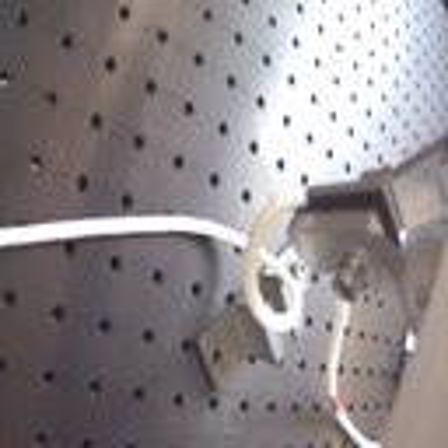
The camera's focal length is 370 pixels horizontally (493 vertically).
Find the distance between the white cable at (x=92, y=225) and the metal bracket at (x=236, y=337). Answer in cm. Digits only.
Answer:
9.9
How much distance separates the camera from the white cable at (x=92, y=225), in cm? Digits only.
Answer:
16.3
